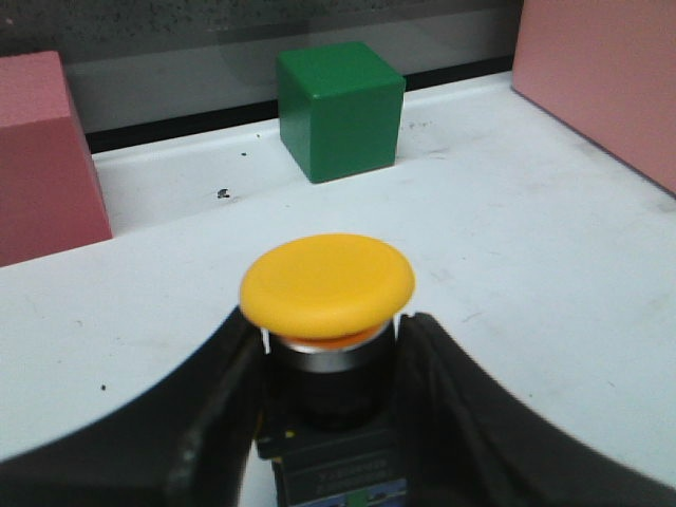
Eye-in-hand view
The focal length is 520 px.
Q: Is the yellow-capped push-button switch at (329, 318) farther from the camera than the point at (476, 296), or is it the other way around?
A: The point at (476, 296)
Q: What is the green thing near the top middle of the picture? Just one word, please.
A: Block
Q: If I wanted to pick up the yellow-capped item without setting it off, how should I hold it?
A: By its body, without pressing the cap
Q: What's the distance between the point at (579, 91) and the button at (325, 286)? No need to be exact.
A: 25 cm
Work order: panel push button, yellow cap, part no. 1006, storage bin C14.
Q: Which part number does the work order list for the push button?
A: Part no. 1006
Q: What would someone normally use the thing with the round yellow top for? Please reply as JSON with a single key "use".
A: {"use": "pressing to switch an electrical circuit or trigger a signal"}
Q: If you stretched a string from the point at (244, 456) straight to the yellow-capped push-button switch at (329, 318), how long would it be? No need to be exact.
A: 3 cm
